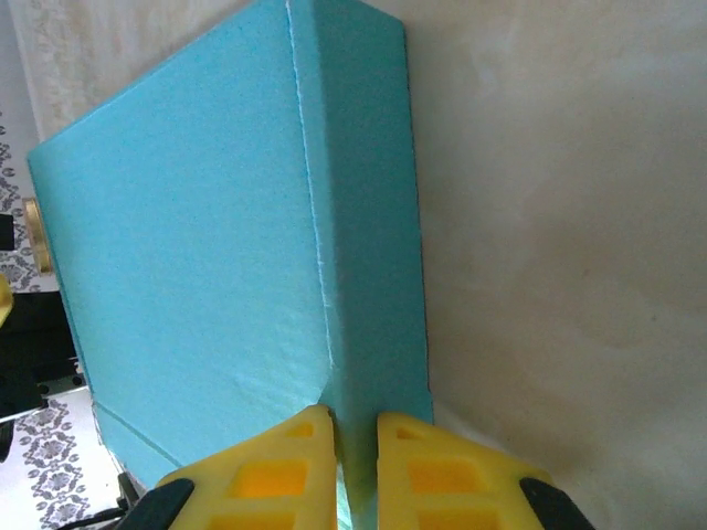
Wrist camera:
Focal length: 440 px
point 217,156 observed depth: 10.0 cm
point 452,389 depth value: 9.9 cm
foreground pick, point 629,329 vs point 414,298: point 629,329
